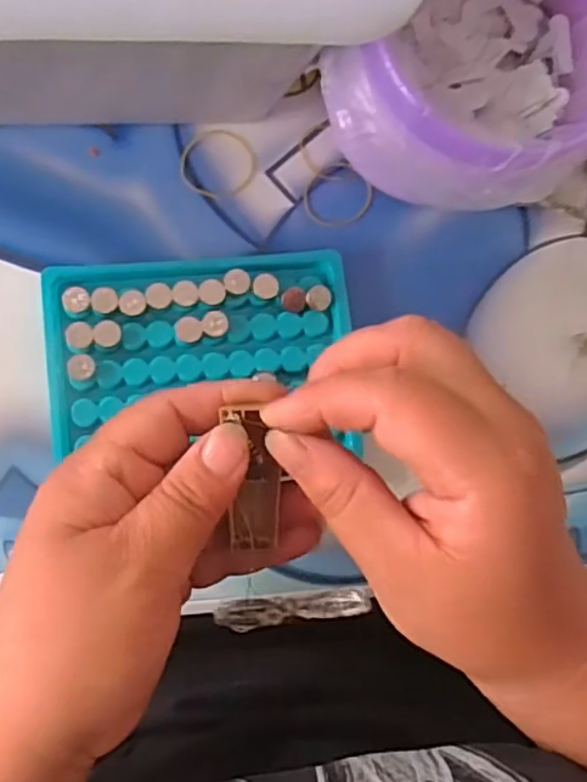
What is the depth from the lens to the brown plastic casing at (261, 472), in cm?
23.4
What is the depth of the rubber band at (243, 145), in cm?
32.1
